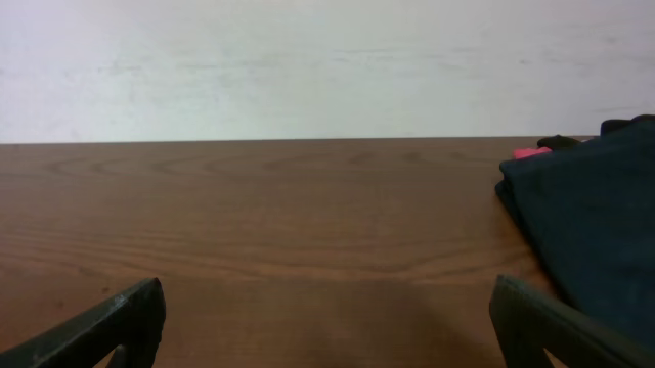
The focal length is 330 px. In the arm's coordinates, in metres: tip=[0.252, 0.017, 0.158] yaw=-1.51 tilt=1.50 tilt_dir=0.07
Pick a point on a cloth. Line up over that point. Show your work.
Cloth: pixel (576, 192)
Where the gripper would land: below the picture
Error right in the picture ≈ 0.255 m
Error up in the picture ≈ 0.232 m
Picture right, in the arm's axes = (cos(yaw), sin(yaw)) = (cos(-1.51), sin(-1.51)) = (0.061, -0.998)
Picture up, in the arm's axes = (-sin(yaw), cos(yaw)) = (0.998, 0.061)
Move = error right × picture right + error up × picture up = 0.255 × (0.061, -0.998) + 0.232 × (0.998, 0.061) = (0.247, -0.240) m
New position = tip + move = (0.252, 0.017) + (0.247, -0.240) = (0.499, -0.223) m
Length of the move = √(0.247² + (-0.240)²) = 0.344 m
Already lined up (within 0.02 m)? 0.344 ≥ 0.02, so no
